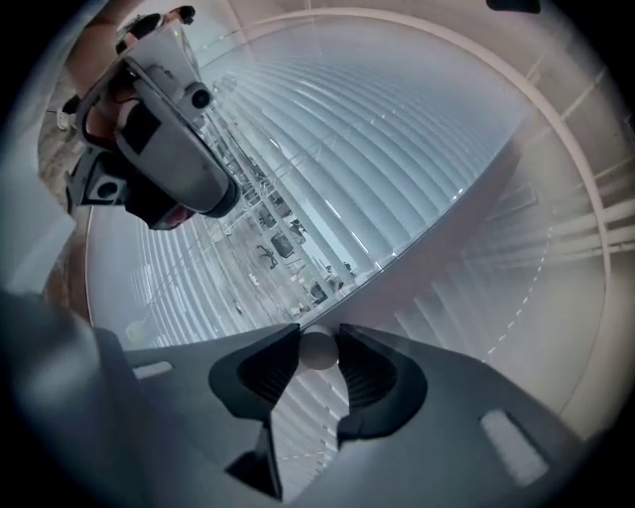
I need to know which is nearer the camera, the pale round wand at <317, 349> or the spot at pixel <387, 163>. the pale round wand at <317, 349>
Camera-to-spot at pixel <381, 192> range? I need it in m. 0.164 metres
At what distance from the camera does the spot at pixel <372, 243> appear? I need it in m. 0.154 metres
I need to know which is nearer the camera, the spot at pixel <375, 211> or the spot at pixel <223, 177>. the spot at pixel <223, 177>
Depth estimate for the spot at pixel <384, 248>, please. I need it in m. 0.150 metres
distance the pale round wand at <317, 349> and the spot at pixel <372, 243>
I need it in m. 0.114 metres
